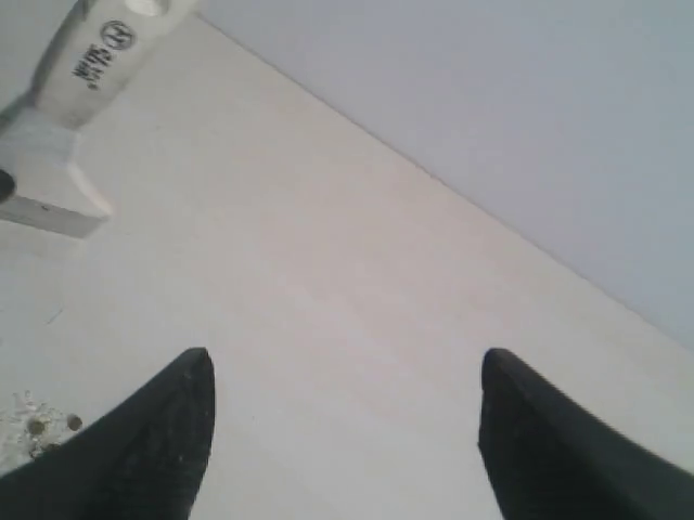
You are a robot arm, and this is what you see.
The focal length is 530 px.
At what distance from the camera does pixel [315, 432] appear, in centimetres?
Looks like 37.4 centimetres.
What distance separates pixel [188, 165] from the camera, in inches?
17.6 inches from the camera.
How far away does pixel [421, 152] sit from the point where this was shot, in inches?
That's 18.8 inches.
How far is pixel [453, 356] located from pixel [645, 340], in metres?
roughly 0.174 metres
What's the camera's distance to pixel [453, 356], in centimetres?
Somewhere near 41.8 centimetres.
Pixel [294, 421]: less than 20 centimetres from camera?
no
